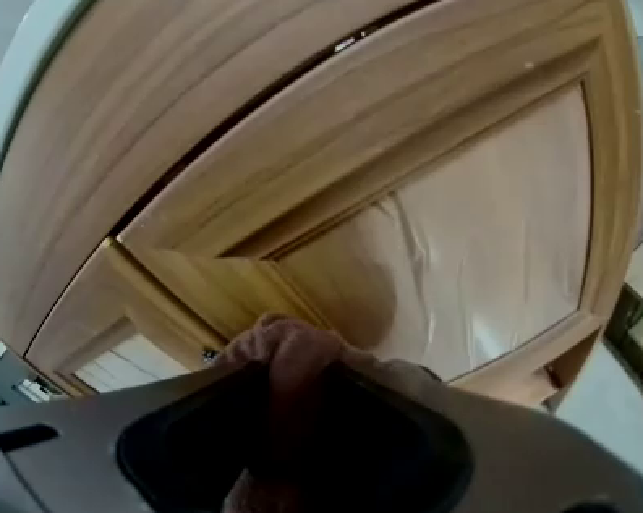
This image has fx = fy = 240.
Operator: Estimate how far from the lens the cloth at (285, 381) is. I need it in cm. Just the number.
Robot: 9.8
Operator: Seen from the camera, which is farther off, the spot at pixel (522, 188) or the spot at pixel (355, 120)?
Robot: spot at pixel (522, 188)
Operator: How far from the spot at pixel (203, 306) is the spot at pixel (344, 246) (cm)? Just the number.
Robot: 7.8
Operator: Using depth, how far is the cloth at (285, 381) from the spot at pixel (522, 188) (cm)? Just the number.
Robot: 14.0
Operator: What distance separates the spot at pixel (85, 130) from the camera (cm)? Just the number.
Robot: 6.4
Operator: What is the distance between the camera and the spot at pixel (344, 246) (cm)? Just the number.
Robot: 10.9
Operator: The spot at pixel (285, 180) is how far from the spot at pixel (85, 130) (cm)? Just the number.
Robot: 8.5
